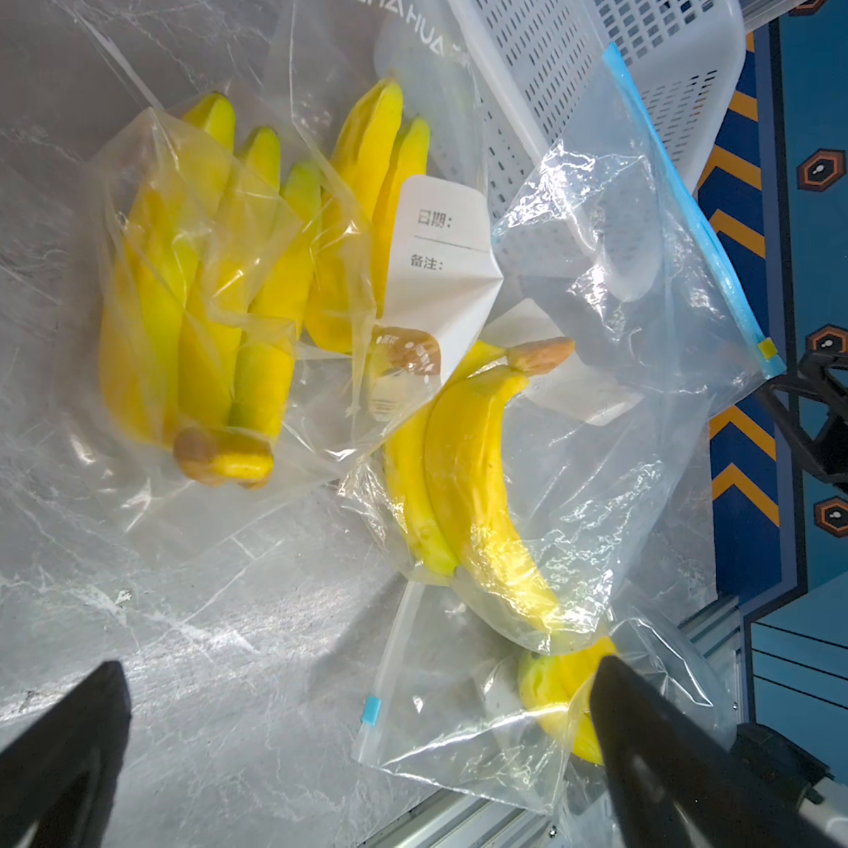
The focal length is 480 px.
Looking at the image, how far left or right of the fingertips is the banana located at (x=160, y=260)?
3 inches left.
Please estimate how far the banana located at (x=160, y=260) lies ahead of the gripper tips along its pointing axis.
4 inches.
